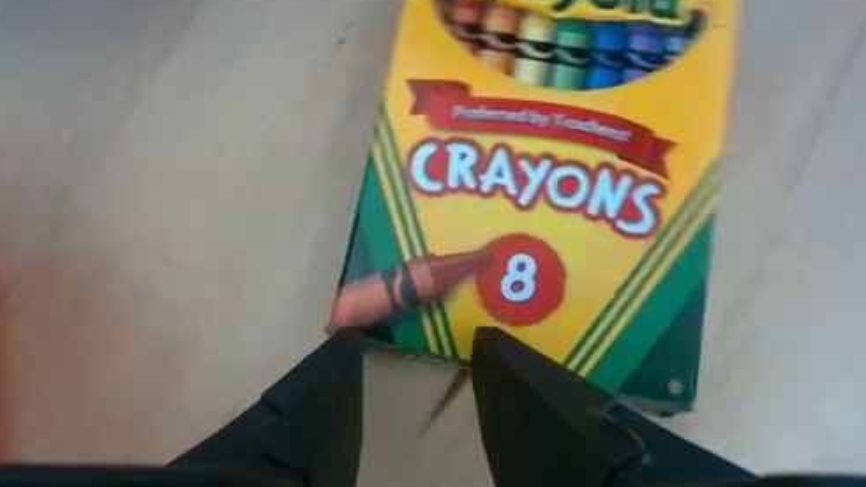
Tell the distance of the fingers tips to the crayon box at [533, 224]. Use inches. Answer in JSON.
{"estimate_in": 1.3}
